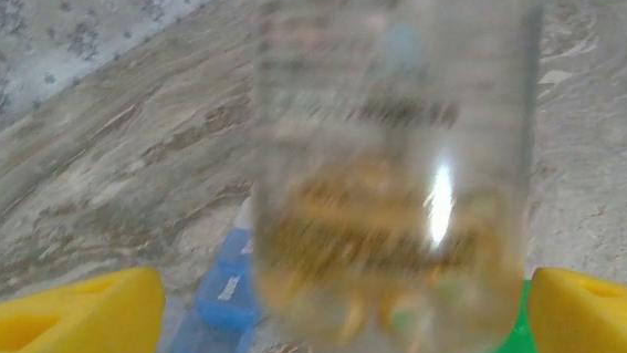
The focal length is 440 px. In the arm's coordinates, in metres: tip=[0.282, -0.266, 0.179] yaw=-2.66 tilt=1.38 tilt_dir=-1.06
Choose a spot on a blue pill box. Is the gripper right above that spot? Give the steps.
Blue pill box: pixel (236, 250)
Spot straight below the gripper: below the picture
Gap right in the picture: about -0.086 m
Gap up in the picture: about 0.122 m
Picture right, in the arm's axes = (cos(yaw), sin(yaw)) = (cos(-2.66), sin(-2.66)) = (-0.886, -0.463)
Picture up, in the arm's axes = (-sin(yaw), cos(yaw)) = (0.463, -0.886)
Move = gap right * picture right + gap up * picture up = -0.086 * (-0.886, -0.463) + 0.122 * (0.463, -0.886) = (0.133, -0.068) m
Target = tip + move = (0.282, -0.266) + (0.133, -0.068) = (0.415, -0.334) m
Length of the move = sqrt(0.133^2 + (-0.068)^2) = 0.149 m
Lined up (within 0.02 m)? 0.149 >= 0.02, so no
